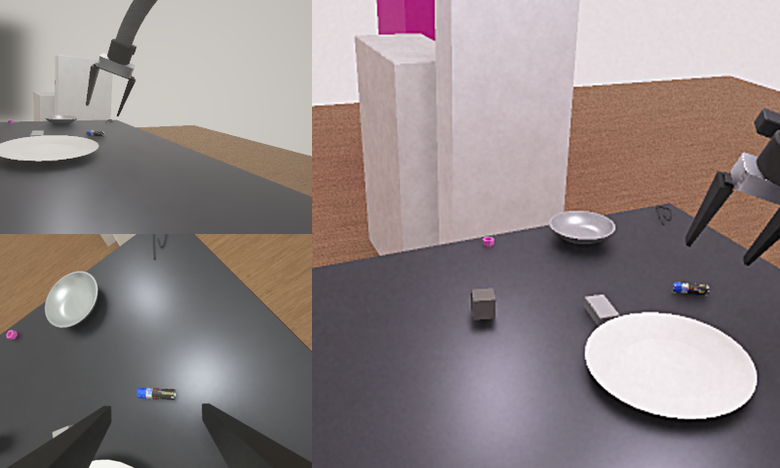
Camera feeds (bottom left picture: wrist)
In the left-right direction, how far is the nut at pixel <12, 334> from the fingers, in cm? 28.1 cm to the left.
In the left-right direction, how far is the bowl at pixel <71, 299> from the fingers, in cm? 15.8 cm to the left.
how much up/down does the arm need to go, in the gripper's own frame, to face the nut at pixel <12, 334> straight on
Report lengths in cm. 8.4 cm up.
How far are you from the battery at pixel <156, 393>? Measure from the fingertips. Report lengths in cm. Approximately 6.8 cm.
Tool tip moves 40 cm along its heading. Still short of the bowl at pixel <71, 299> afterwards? Nope.
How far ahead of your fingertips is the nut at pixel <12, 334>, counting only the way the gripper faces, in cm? Approximately 18.9 cm.
